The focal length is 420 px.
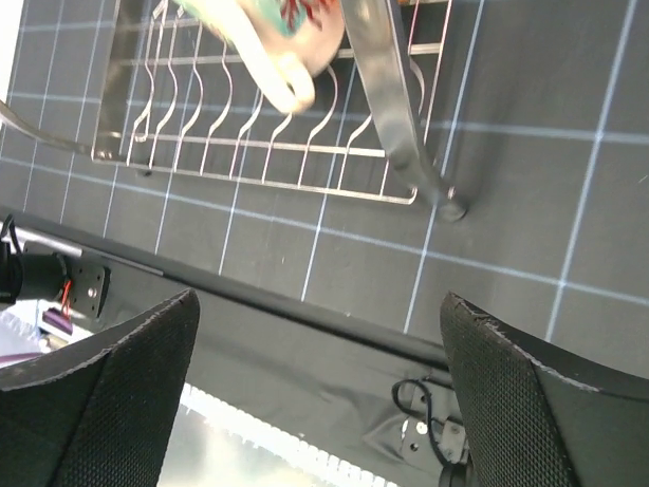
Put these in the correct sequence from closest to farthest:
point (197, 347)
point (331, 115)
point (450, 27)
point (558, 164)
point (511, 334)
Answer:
point (511, 334) → point (558, 164) → point (450, 27) → point (331, 115) → point (197, 347)

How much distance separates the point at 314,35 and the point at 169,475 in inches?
18.80

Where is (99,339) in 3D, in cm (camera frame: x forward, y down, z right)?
(9.5, 2.2, -5.2)

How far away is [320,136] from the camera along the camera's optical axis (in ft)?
1.310

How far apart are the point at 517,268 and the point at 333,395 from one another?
19.4 cm

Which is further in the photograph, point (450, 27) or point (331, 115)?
point (331, 115)

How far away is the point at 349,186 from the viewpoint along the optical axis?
0.384 metres

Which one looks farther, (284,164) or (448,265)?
(284,164)

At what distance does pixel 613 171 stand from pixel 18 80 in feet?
2.749

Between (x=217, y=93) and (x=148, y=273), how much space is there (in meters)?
0.228

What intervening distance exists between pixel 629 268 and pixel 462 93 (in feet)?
0.594

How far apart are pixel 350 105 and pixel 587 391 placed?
355 mm

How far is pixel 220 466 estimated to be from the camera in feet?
1.411

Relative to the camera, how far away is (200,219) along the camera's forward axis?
470mm

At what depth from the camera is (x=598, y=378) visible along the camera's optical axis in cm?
7.4

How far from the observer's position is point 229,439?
1.401ft

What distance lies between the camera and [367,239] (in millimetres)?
374

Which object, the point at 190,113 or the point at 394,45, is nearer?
the point at 394,45

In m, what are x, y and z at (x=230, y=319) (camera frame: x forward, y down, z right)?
(0.437, 0.081, -0.099)

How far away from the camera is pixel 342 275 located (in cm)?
38.3

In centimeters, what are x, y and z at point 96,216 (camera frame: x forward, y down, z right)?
(56.0, -3.7, -31.0)

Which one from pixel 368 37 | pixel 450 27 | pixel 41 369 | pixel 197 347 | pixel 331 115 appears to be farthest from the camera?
pixel 197 347

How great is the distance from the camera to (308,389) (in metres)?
0.388
